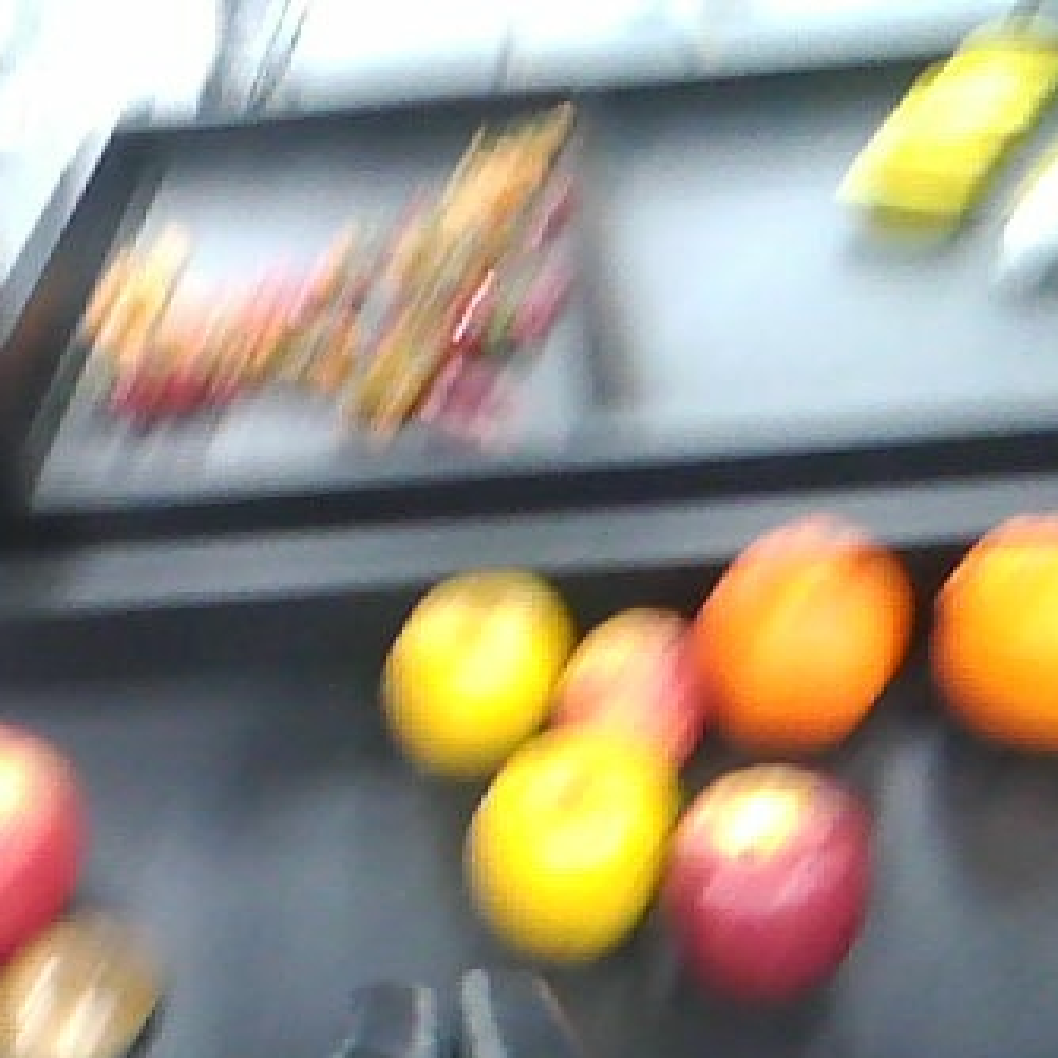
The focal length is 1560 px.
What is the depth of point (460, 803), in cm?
73.6
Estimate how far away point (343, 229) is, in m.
1.31
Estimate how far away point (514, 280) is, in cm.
116.7
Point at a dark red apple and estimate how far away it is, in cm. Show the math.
Location: (768, 879)
Edge pixels: (670, 865), (867, 901)
Apparent size = √((867 − 670)² + (901 − 865)²) = 200 px
Physical size ≈ 7.5 cm
Depth = focal length × physical size / apparent size = 1560 × 7.5 / 200 = 58.5 cm
